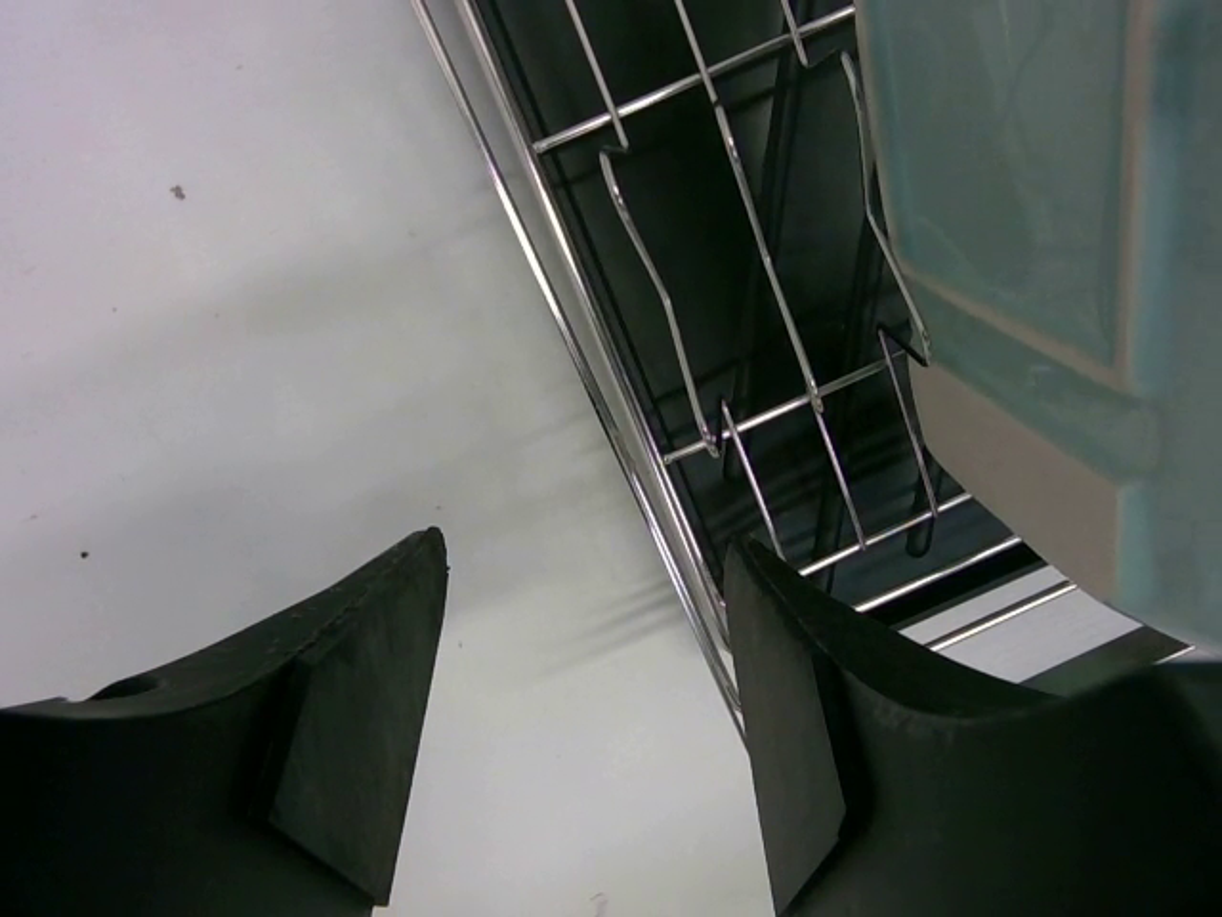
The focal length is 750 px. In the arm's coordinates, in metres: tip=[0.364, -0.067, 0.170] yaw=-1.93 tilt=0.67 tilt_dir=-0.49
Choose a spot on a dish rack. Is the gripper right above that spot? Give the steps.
Dish rack: at (676, 148)
Going straight down, the gripper lands at: (560, 424)
Gap right in the picture: about 0.042 m
Gap up in the picture: about 0.102 m
Picture right, in the arm's axes = (cos(yaw), sin(yaw)) = (cos(-1.93), sin(-1.93)) = (-0.352, -0.936)
Picture up, in the arm's axes = (-sin(yaw), cos(yaw)) = (0.936, -0.352)
Move = gap right * picture right + gap up * picture up = 0.042 * (-0.352, -0.936) + 0.102 * (0.936, -0.352) = (0.081, -0.075) m
Target = tip + move = (0.364, -0.067) + (0.081, -0.075) = (0.445, -0.142) m
Length of the move = sqrt(0.081^2 + (-0.075)^2) = 0.110 m
Lined up (within 0.02 m)? 0.110 >= 0.02, so no
